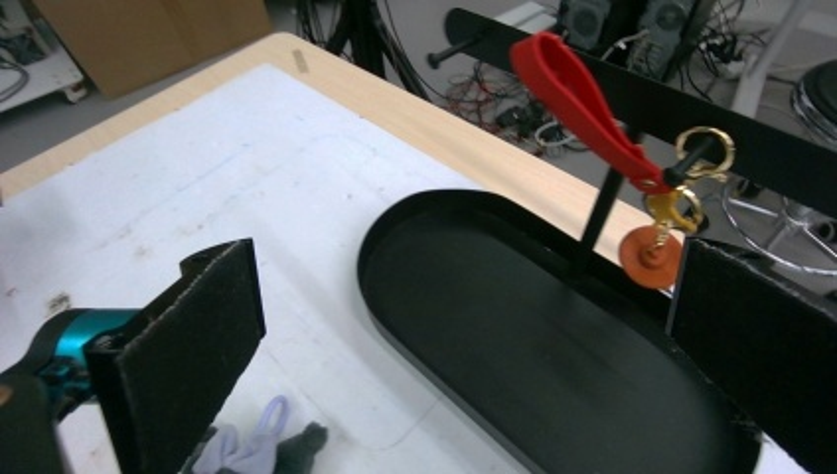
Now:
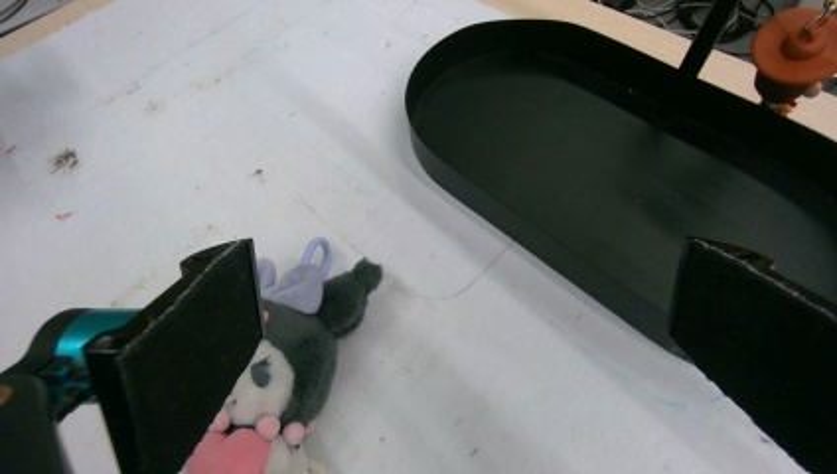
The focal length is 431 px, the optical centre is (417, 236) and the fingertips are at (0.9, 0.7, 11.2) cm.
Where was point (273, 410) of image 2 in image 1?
out of view
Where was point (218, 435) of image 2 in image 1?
out of view
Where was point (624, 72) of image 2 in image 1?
[543, 234]
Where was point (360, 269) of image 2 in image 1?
[309, 433]
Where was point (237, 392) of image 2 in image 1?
out of view
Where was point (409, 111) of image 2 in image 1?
[361, 272]
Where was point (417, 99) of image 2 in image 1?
[370, 253]
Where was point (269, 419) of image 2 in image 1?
out of view
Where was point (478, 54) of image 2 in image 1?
[425, 210]
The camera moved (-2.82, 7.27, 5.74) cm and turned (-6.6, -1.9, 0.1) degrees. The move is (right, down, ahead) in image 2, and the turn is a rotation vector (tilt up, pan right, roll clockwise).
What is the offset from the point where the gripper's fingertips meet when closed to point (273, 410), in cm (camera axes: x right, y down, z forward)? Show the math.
Match in image 1: out of view, so can't triangulate
Estimated depth ≈ 17.4 cm
Right of the camera = (x − centre x) × depth / focal length = (273 − 417) × 17.4 / 431 = -5.8 cm
Down from the camera = (y − centre y) × depth / focal length = (410 − 236) × 17.4 / 431 = 7.0 cm
Offset = (right, down, depth) − fingertips = (-5.8, 7.0, 17.4) − (0.9, 0.7, 11.2) = (-6.7, 6.3, 6.2) cm
Between the fingers? no
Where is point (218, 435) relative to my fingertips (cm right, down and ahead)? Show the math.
Match in image 1: out of view, so can't triangulate
Estimated depth ≈ 16.5 cm
Right of the camera = (x − centre x) × depth / focal length = (218 − 417) × 16.5 / 431 = -7.6 cm
Down from the camera = (y − centre y) × depth / focal length = (435 − 236) × 16.5 / 431 = 7.6 cm
Offset = (right, down, depth) − fingertips = (-7.6, 7.6, 16.5) − (0.9, 0.7, 11.2) = (-8.5, 6.9, 5.3) cm
Between the fingers? no
